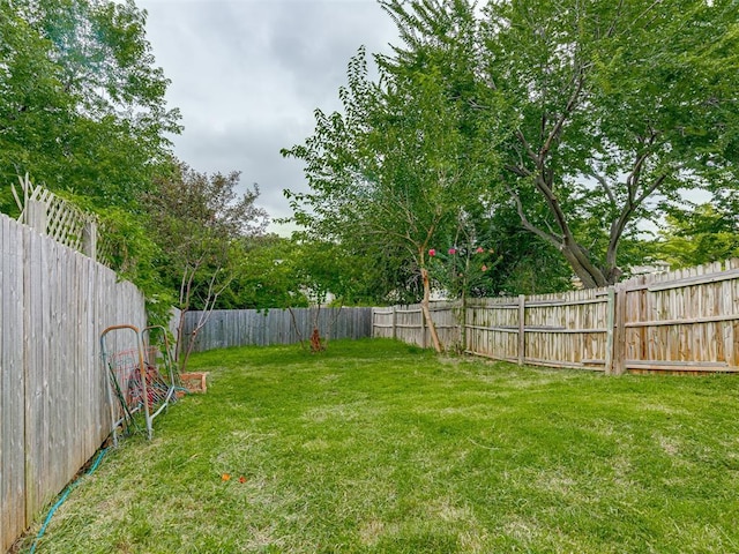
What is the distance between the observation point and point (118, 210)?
162 inches

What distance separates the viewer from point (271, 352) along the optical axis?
960 cm

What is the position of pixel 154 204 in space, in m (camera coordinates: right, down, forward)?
(-5.58, -1.87, 10.40)

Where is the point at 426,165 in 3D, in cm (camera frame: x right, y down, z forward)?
(100, -195, 703)

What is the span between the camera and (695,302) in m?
4.30

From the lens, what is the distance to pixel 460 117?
8.02 meters

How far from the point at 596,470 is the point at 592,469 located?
0.02 meters

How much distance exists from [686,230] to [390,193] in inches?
309

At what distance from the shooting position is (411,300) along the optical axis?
12.6 m

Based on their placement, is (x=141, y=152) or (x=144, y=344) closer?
(x=144, y=344)

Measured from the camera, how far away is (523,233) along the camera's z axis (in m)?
10.3

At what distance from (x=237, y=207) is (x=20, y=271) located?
10.7m

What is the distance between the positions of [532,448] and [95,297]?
337 centimetres

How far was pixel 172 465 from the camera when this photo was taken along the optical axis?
2703mm

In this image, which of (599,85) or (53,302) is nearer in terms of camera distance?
(53,302)

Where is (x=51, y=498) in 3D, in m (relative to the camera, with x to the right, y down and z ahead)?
(-1.73, 1.21, 2.19)

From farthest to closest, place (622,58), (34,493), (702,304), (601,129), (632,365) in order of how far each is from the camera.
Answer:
(601,129)
(622,58)
(632,365)
(702,304)
(34,493)

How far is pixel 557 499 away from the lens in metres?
2.10

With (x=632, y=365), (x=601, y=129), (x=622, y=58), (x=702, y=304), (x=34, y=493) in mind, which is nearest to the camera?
(x=34, y=493)

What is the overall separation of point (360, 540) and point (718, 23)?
8873 mm

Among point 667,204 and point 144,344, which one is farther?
point 667,204

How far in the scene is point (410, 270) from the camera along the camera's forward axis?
415 inches

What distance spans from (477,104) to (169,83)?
21.0 ft
